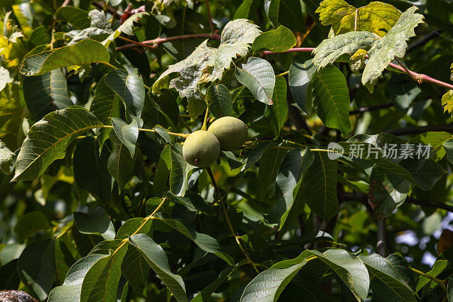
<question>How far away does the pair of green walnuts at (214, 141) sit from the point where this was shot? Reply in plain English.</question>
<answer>Measured from the camera, the pair of green walnuts at (214, 141) is 70.9 cm away.</answer>
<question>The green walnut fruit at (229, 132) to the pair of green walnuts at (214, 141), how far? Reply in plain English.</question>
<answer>distance from the green walnut fruit at (229, 132) to the pair of green walnuts at (214, 141) is roughly 2.5 cm</answer>
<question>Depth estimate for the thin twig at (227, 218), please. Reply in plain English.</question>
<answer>From where the picture was taken, the thin twig at (227, 218) is about 79.4 cm away.</answer>
